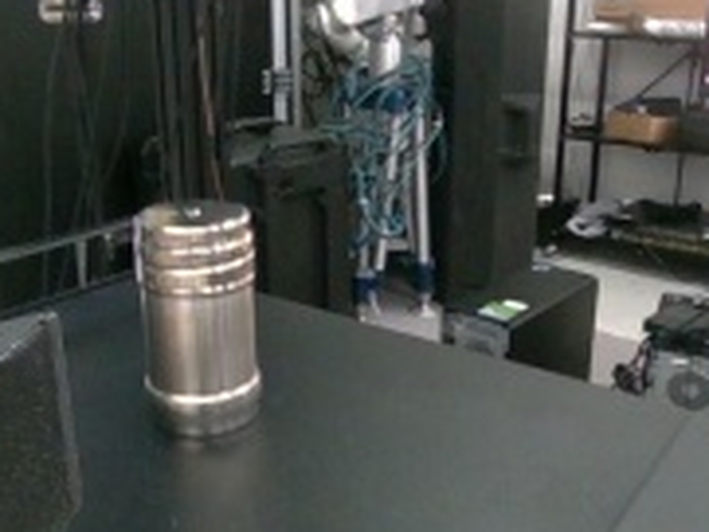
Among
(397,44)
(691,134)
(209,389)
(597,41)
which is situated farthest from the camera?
(597,41)

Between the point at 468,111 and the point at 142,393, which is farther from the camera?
the point at 468,111

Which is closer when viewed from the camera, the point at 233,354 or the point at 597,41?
the point at 233,354

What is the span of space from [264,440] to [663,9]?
2915 millimetres

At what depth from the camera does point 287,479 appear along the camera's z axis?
0.285 metres

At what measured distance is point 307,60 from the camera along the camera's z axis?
2690 millimetres

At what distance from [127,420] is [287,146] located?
1.805m

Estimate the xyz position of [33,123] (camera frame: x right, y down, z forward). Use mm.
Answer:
(-738, -329, 2019)

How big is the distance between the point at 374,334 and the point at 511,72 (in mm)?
2148

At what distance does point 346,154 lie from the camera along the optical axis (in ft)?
7.335

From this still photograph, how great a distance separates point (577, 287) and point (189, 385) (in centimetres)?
164.0

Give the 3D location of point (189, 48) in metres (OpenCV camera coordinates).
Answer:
(-0.252, -0.337, 1.347)

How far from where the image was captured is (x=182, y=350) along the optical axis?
0.984 feet

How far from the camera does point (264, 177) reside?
2013 millimetres

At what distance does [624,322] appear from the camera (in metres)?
2.534

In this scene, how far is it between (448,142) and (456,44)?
279 millimetres

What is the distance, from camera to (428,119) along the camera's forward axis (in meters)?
2.473

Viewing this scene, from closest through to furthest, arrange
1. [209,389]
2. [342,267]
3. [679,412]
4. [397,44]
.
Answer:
[209,389]
[679,412]
[342,267]
[397,44]

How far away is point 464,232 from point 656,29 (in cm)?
100.0

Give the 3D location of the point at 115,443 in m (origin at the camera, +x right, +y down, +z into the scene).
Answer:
(-0.085, 0.064, 0.308)

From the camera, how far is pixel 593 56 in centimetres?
326.2

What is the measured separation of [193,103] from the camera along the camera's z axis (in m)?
1.373
